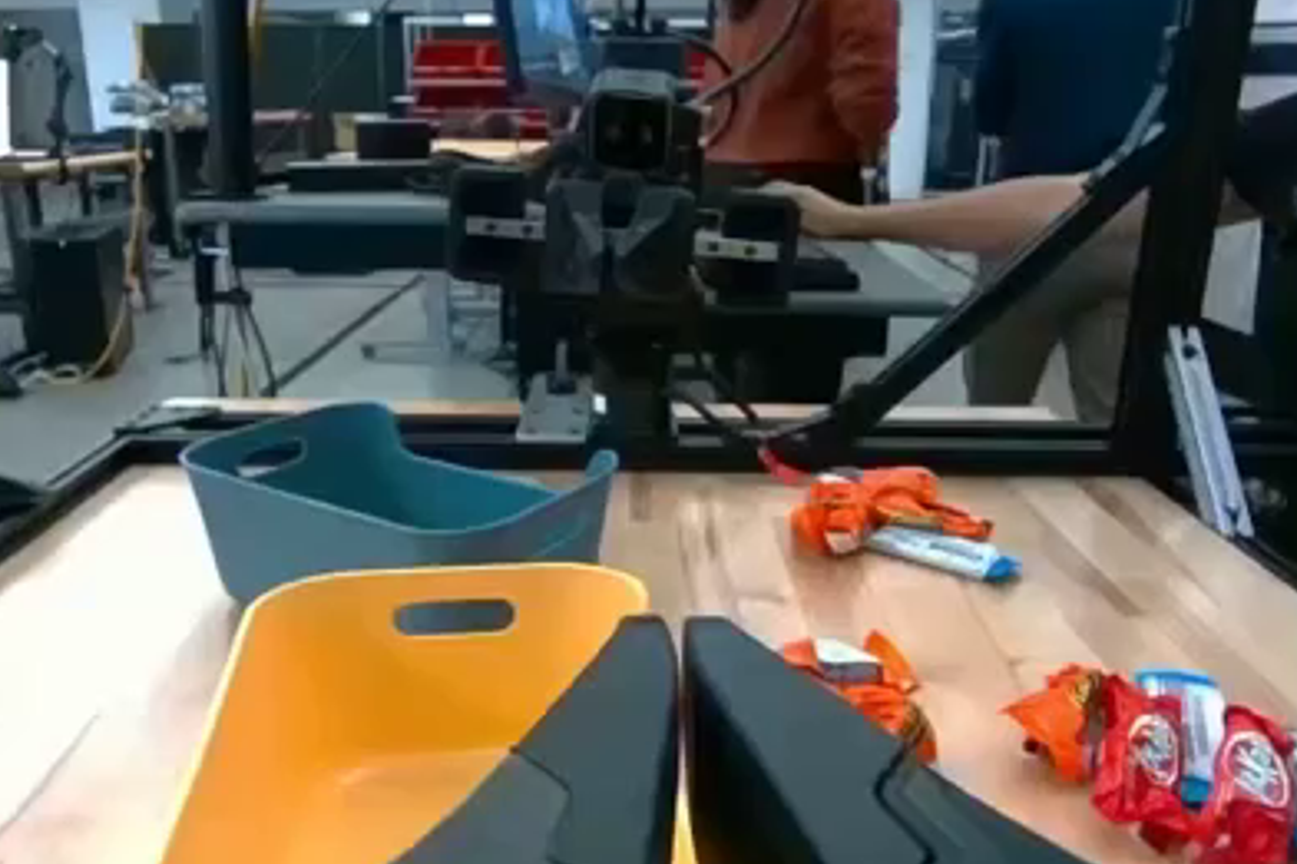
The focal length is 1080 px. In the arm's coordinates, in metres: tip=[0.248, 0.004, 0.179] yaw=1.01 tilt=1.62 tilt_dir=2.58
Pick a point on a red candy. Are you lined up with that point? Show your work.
Red candy: at (1252, 812)
Going straight down, the gripper lands: below the picture
Offset right in the picture ≈ 0.219 m
Offset up in the picture ≈ 0.214 m
Picture right, in the arm's axes = (cos(yaw), sin(yaw)) = (cos(1.01), sin(1.01)) = (0.532, 0.847)
Picture up, in the arm's axes = (-sin(yaw), cos(yaw)) = (-0.847, 0.532)
Move = offset right · picture right + offset up · picture up = 0.219 · (0.532, 0.847) + 0.214 · (-0.847, 0.532) = (-0.065, 0.299) m
Goal = tip + move = (0.248, 0.004) + (-0.065, 0.299) = (0.183, 0.303) m
Distance to move = √((-0.065)² + 0.299²) = 0.306 m
Lined up (within 0.02 m)? 0.306 ≥ 0.02, so no
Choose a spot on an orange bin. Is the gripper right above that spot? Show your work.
Orange bin: at (378, 710)
Going straight down, the gripper lands: below the picture
Offset right in the picture ≈ -0.090 m
Offset up in the picture ≈ 0.267 m
Picture right, in the arm's axes = (cos(yaw), sin(yaw)) = (cos(1.01), sin(1.01)) = (0.532, 0.847)
Picture up, in the arm's axes = (-sin(yaw), cos(yaw)) = (-0.847, 0.532)
Move = offset right · picture right + offset up · picture up = -0.090 · (0.532, 0.847) + 0.267 · (-0.847, 0.532) = (-0.274, 0.066) m
Goal = tip + move = (0.248, 0.004) + (-0.274, 0.066) = (-0.026, 0.070) m
Distance to move = √((-0.274)² + 0.066²) = 0.282 m
Lined up (within 0.02 m)? 0.282 ≥ 0.02, so no
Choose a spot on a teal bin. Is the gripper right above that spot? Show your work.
Teal bin: at (319, 524)
Going straight down, the gripper lands: below the picture
Offset right in the picture ≈ -0.131 m
Offset up in the picture ≈ 0.353 m
Picture right, in the arm's axes = (cos(yaw), sin(yaw)) = (cos(1.01), sin(1.01)) = (0.532, 0.847)
Picture up, in the arm's axes = (-sin(yaw), cos(yaw)) = (-0.847, 0.532)
Move = offset right · picture right + offset up · picture up = -0.131 · (0.532, 0.847) + 0.353 · (-0.847, 0.532) = (-0.369, 0.077) m
Goal = tip + move = (0.248, 0.004) + (-0.369, 0.077) = (-0.121, 0.081) m
Distance to move = √((-0.369)² + 0.077²) = 0.377 m
Lined up (within 0.02 m)? 0.377 ≥ 0.02, so no
